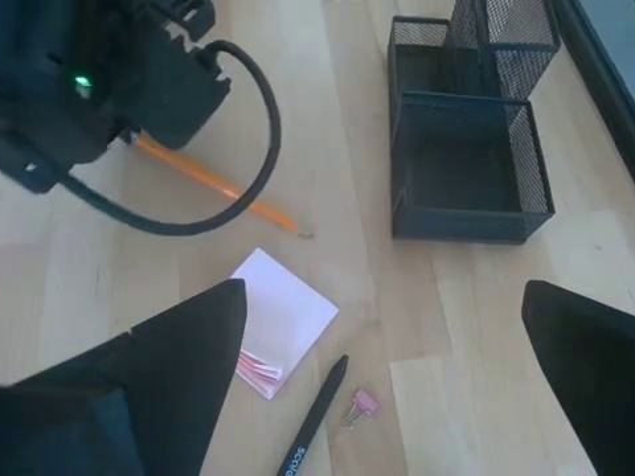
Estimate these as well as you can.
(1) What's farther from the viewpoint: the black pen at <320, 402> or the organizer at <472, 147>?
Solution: the organizer
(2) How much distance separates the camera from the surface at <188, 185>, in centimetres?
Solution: 35.0 centimetres
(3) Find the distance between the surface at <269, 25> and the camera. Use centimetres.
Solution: 43.1 centimetres
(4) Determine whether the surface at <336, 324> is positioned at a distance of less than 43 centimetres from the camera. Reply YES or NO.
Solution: YES
